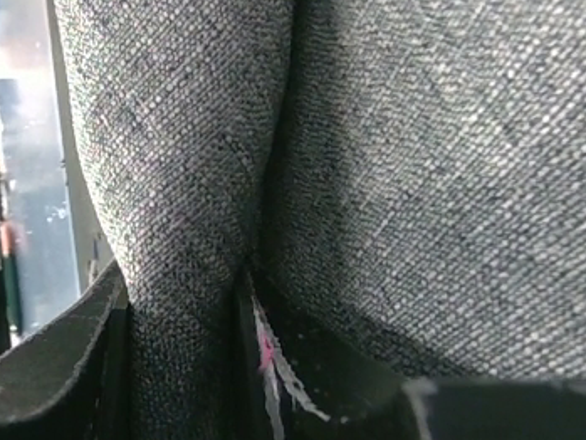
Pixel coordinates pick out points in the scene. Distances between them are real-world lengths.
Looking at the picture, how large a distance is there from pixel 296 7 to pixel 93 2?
1.46 inches

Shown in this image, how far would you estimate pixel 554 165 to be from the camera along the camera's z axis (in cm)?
7.7

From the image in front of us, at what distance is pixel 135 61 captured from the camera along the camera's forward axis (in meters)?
0.100

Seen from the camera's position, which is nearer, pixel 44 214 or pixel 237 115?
pixel 237 115

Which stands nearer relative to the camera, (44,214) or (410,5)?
(410,5)

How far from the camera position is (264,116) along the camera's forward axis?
0.363ft

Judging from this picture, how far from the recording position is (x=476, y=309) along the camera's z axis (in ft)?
0.296

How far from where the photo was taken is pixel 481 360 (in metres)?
0.091

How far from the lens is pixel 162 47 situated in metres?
0.099

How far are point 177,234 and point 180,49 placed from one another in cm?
3.0

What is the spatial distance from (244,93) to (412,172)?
2.9cm

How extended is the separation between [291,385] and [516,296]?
29 millimetres

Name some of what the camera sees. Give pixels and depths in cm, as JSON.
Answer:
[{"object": "napkin", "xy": [469, 73], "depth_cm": 8.7}]

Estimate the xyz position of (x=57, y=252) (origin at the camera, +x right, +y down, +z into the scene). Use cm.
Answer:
(-14.4, 2.0, 39.0)

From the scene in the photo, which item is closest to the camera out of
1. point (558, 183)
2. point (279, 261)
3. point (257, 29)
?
point (558, 183)

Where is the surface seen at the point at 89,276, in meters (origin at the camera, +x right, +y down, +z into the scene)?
(-0.094, 0.026, 0.297)

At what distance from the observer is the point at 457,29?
3.45 inches

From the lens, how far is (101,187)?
10.7cm
